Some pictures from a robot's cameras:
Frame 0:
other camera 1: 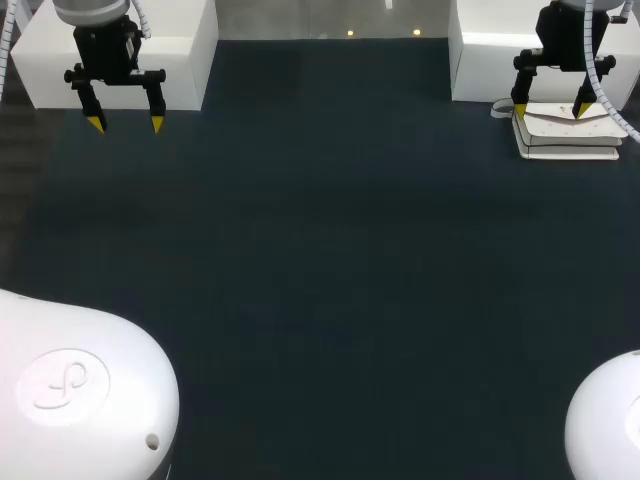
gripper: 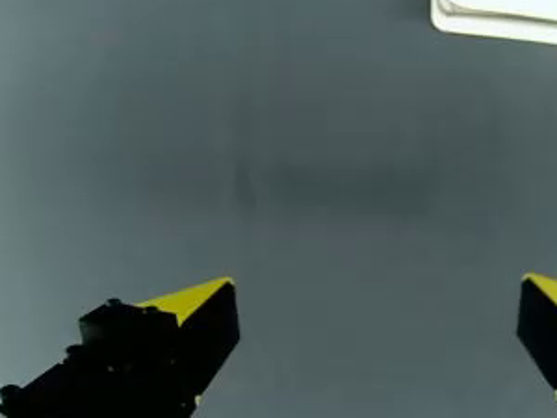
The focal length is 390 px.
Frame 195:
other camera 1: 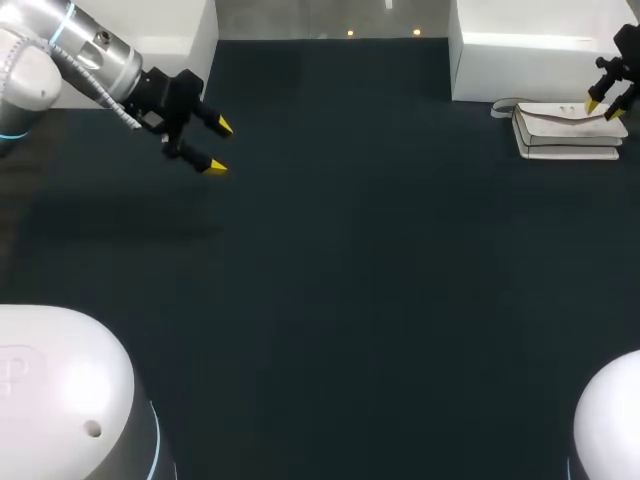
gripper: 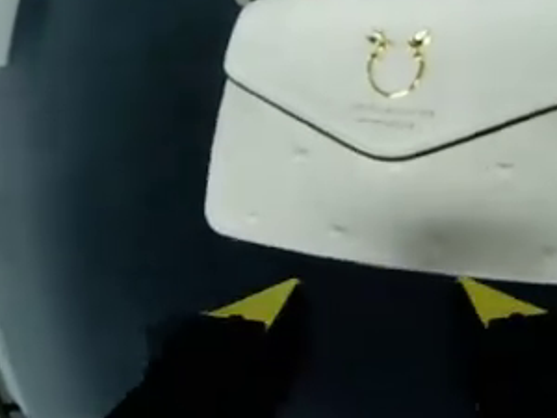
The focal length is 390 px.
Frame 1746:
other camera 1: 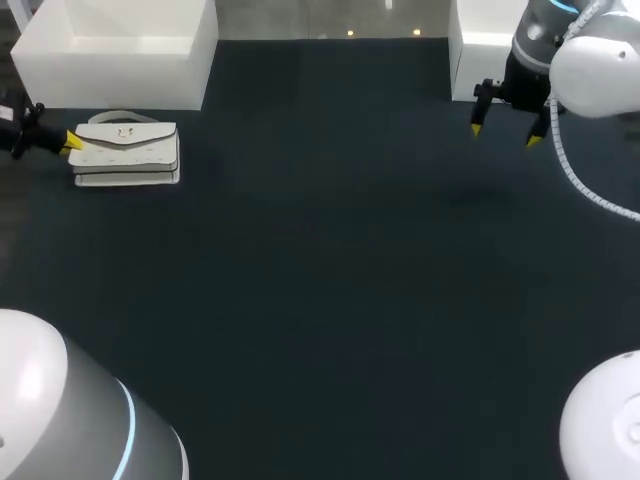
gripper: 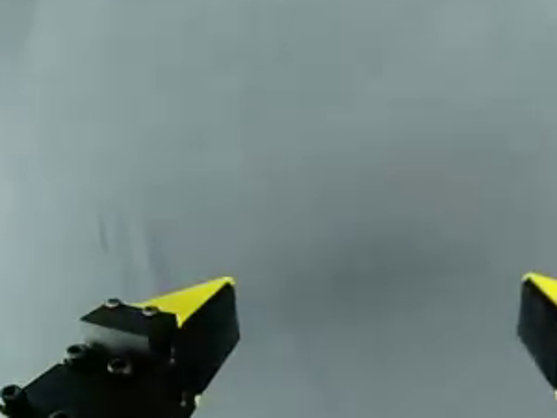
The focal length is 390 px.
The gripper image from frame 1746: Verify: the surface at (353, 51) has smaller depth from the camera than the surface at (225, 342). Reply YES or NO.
NO
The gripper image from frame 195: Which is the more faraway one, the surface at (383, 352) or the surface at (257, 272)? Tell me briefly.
That would be the surface at (257, 272).
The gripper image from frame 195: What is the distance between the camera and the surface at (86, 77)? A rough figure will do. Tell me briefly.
Roughly 16in.
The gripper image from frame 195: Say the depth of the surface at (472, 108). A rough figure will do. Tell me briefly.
Approximately 5in.
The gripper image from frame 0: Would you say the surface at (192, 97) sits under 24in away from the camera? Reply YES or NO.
YES
